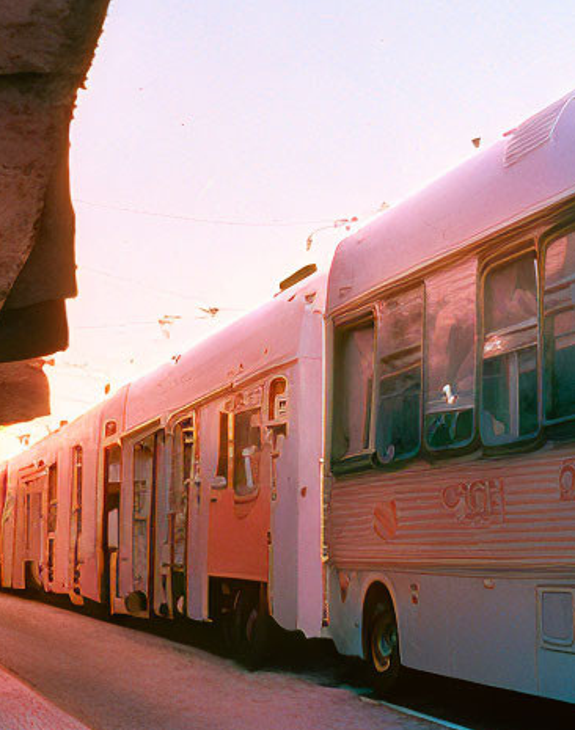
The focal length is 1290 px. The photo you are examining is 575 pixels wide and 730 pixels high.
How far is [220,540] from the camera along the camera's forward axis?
1393cm

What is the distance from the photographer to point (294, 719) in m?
9.34

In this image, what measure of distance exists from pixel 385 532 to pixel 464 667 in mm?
1542

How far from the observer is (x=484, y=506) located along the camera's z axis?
335 inches

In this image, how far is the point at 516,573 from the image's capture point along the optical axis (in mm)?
8074

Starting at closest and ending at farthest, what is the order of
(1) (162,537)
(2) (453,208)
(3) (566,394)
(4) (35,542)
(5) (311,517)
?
1. (3) (566,394)
2. (2) (453,208)
3. (5) (311,517)
4. (1) (162,537)
5. (4) (35,542)

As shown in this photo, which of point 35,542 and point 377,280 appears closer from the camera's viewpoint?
point 377,280

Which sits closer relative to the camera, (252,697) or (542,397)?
(542,397)

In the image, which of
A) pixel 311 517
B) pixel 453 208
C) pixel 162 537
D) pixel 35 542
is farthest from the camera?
pixel 35 542

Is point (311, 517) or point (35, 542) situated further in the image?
point (35, 542)

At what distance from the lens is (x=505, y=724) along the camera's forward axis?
29.1ft

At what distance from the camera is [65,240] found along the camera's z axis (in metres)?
8.13

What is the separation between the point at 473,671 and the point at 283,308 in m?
4.72

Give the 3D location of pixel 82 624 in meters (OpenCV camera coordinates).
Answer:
(-3.09, 3.91, 19.19)

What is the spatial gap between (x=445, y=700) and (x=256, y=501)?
10.9 feet

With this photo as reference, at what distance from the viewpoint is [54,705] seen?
9.48 meters

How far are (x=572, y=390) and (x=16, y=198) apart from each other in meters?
3.35

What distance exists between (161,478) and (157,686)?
5447mm

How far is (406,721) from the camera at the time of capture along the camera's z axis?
29.9ft

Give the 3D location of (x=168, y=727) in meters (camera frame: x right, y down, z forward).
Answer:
(-0.84, 2.56, 8.93)

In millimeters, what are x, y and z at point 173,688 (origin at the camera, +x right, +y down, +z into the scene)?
(-1002, 2846, 11172)

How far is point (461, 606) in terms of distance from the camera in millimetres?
8807

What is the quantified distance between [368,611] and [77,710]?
97.9 inches
